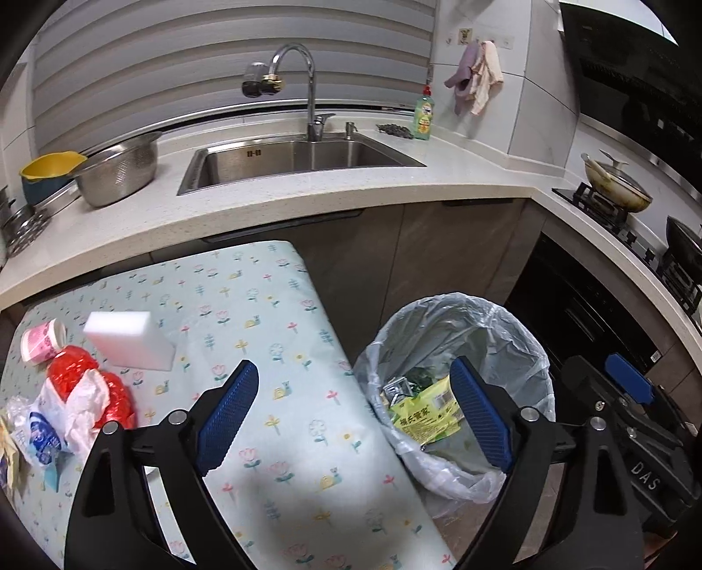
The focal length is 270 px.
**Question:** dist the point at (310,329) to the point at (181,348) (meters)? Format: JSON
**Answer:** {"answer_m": 0.157}

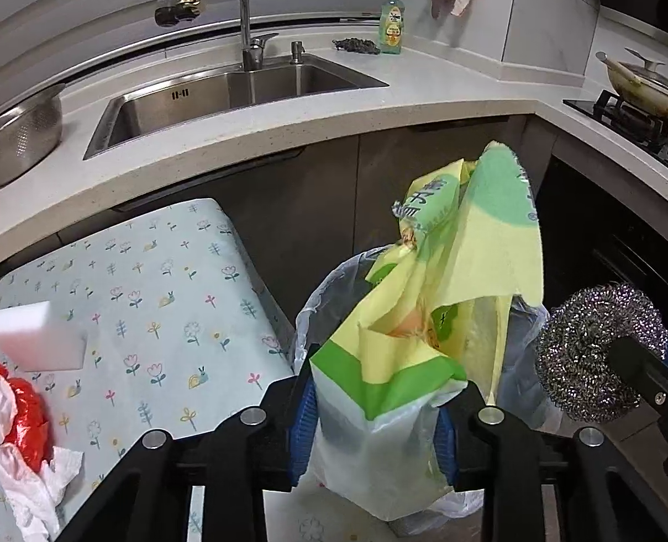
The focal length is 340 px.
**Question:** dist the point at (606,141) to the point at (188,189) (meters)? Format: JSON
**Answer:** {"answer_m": 0.811}

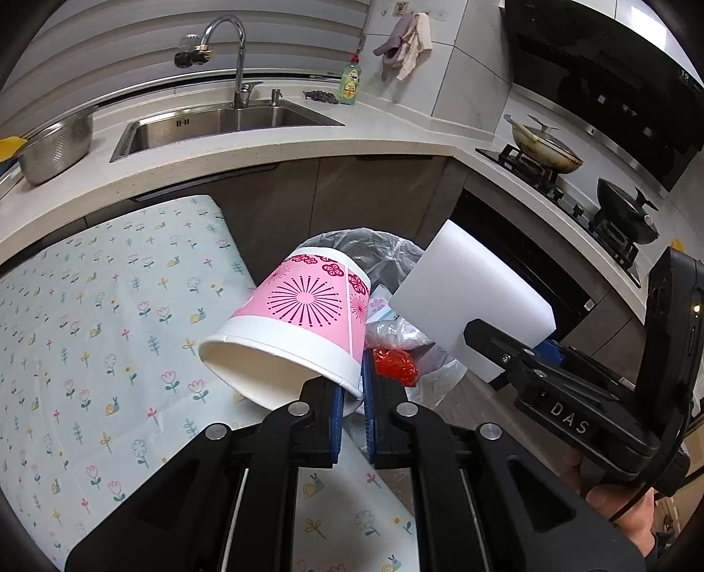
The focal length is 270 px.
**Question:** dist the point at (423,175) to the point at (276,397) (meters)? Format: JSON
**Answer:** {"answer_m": 0.843}

